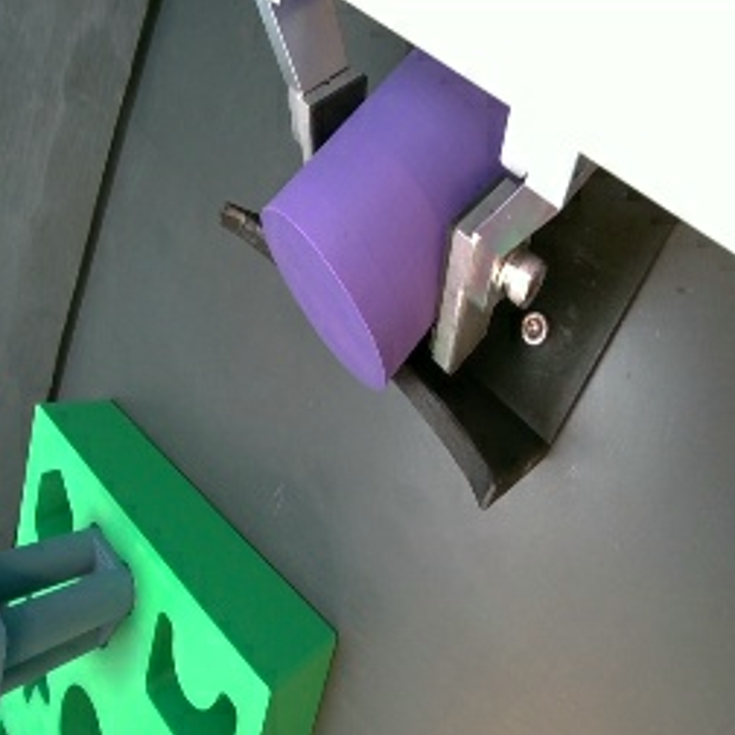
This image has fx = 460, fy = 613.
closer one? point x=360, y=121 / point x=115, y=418 Point x=360, y=121
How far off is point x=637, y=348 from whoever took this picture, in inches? About 6.4 inches
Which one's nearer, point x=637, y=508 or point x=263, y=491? Point x=637, y=508
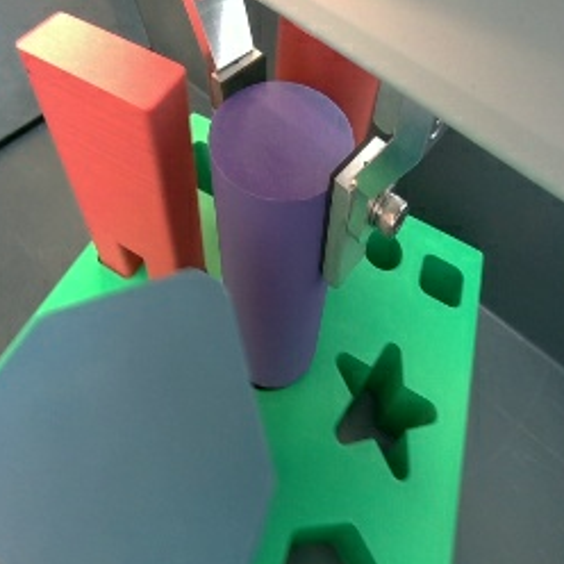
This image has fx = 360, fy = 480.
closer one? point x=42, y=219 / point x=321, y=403 Point x=321, y=403
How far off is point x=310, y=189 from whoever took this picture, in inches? About 4.6 inches
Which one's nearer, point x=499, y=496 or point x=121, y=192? Point x=121, y=192
